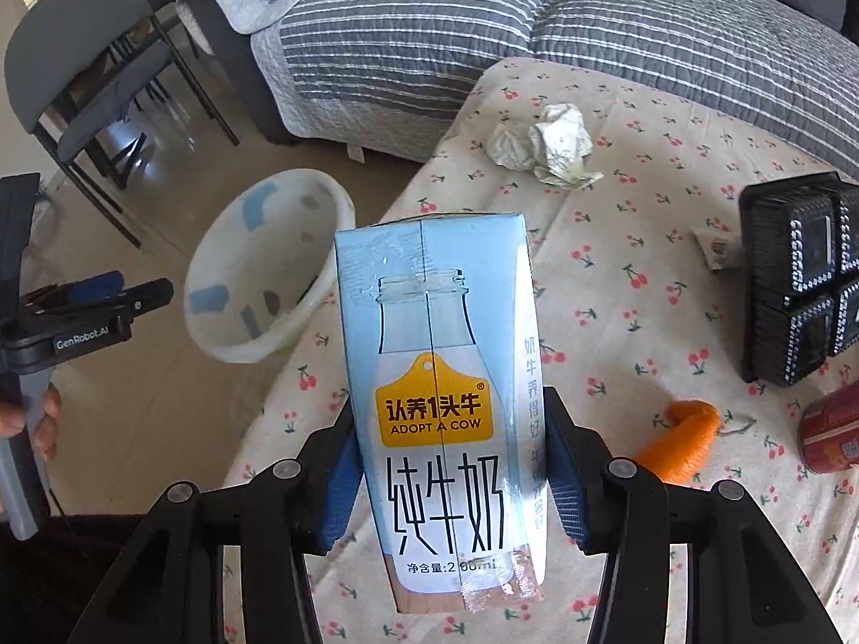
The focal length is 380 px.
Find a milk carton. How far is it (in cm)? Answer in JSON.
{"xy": [444, 365], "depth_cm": 9.1}
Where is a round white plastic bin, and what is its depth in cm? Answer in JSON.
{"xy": [261, 270], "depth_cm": 39.7}
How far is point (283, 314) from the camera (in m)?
0.439
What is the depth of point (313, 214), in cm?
37.7
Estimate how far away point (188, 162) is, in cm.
100.7
